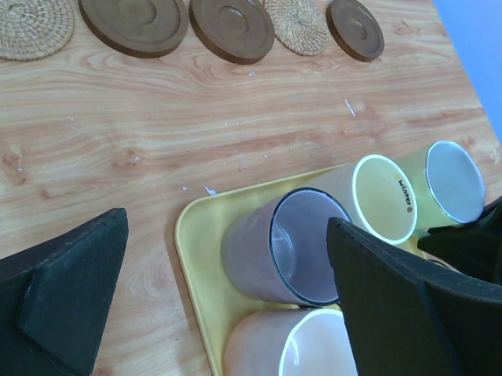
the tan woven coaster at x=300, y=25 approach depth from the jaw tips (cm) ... 37.5
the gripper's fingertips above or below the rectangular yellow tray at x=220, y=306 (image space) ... above
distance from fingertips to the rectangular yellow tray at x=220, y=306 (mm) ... 176
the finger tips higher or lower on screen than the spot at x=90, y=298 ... higher
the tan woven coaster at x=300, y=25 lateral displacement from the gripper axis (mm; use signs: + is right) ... +92
